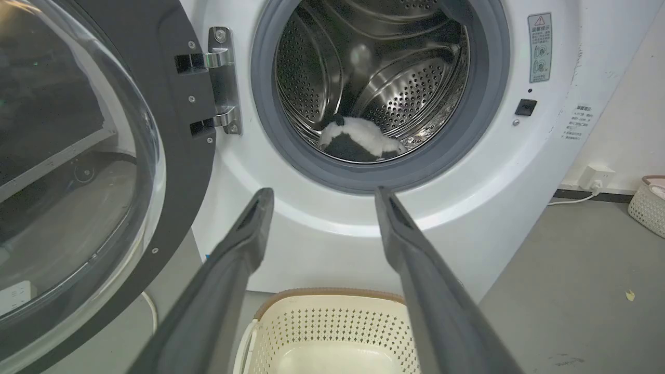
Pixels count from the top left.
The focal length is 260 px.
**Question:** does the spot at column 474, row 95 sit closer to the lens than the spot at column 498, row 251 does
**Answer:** Yes

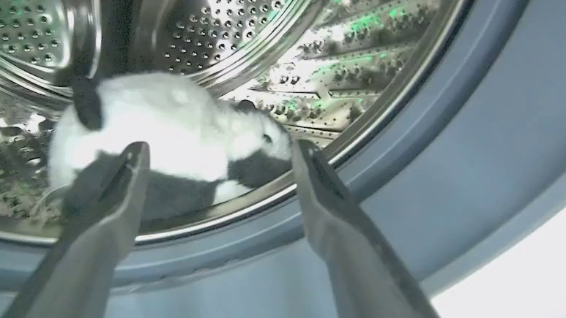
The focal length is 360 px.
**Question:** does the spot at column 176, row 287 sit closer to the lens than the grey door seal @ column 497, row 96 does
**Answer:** No

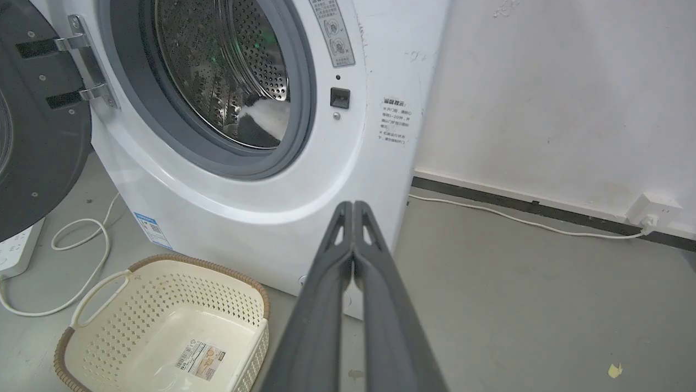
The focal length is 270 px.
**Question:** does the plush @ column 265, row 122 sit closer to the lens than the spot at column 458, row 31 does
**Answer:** Yes

